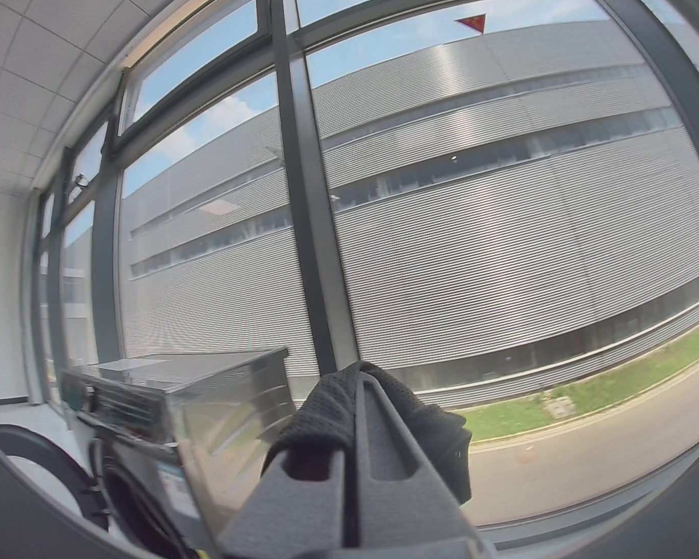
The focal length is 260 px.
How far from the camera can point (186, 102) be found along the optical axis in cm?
102.9

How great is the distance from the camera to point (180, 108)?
1.048m

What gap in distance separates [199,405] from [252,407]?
13.7 centimetres

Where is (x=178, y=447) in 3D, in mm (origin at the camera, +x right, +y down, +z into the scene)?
(-263, 273, 341)

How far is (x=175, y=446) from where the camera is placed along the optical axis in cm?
33.7

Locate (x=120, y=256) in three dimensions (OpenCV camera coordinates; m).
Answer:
(-1.419, -0.092, 1.325)

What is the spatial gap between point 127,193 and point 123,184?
5.31 inches

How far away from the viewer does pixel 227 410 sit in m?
0.457

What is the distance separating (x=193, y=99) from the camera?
3.310ft

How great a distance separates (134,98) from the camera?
1333mm

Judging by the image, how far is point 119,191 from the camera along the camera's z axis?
4.465ft

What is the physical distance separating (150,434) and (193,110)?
1419 mm

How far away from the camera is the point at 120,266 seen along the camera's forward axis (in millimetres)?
1319

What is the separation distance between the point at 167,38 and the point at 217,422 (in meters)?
2.224

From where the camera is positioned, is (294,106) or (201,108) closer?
(294,106)

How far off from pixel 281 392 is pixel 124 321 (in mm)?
1328

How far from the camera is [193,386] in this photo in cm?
39.9

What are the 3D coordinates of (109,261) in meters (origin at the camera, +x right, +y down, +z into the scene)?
(-1.483, -0.051, 1.287)

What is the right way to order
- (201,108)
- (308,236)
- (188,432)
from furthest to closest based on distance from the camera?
(201,108), (308,236), (188,432)

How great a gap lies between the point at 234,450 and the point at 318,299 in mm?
364

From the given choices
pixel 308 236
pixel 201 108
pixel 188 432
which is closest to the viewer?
pixel 188 432

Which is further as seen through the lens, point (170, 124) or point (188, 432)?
point (170, 124)
